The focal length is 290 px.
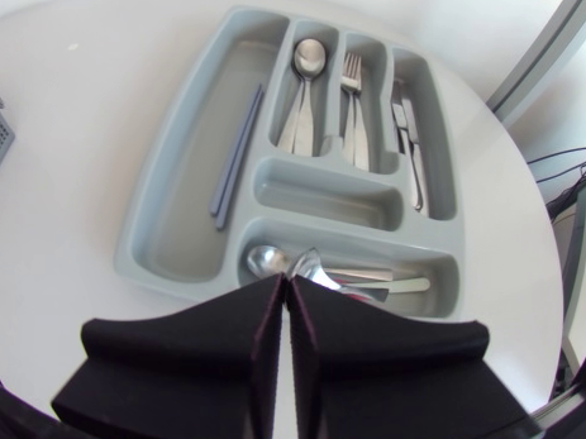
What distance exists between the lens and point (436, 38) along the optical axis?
1.712 feet

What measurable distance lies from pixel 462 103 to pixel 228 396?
0.521m

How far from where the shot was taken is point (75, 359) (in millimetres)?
170

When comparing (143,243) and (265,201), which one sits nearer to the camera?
(143,243)

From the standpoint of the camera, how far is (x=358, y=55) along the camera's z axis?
337 millimetres

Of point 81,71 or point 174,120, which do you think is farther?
point 81,71

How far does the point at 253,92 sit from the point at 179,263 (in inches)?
8.35

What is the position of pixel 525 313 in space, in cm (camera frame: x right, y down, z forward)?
(29.0, 12.2, 25.8)

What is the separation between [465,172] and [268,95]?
0.268 meters

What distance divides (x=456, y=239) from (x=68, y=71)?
540mm

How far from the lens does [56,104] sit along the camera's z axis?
26.2 centimetres

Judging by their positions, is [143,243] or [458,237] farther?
[458,237]

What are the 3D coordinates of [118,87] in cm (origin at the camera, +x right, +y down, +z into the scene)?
(-22.1, -16.4, 28.7)

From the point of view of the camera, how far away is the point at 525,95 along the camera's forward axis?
0.345 meters

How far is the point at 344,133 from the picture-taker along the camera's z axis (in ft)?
0.990

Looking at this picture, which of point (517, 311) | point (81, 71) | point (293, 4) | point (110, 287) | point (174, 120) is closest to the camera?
point (110, 287)

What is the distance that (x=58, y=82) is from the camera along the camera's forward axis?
278 millimetres

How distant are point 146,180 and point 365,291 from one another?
0.202 metres

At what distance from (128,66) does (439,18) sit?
634 millimetres

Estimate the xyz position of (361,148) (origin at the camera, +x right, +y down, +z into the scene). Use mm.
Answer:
(74, -76, 297)

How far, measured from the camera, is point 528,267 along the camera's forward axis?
0.939ft

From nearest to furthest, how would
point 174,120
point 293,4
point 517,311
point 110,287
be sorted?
point 110,287 → point 174,120 → point 517,311 → point 293,4

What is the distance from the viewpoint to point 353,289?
0.774 ft
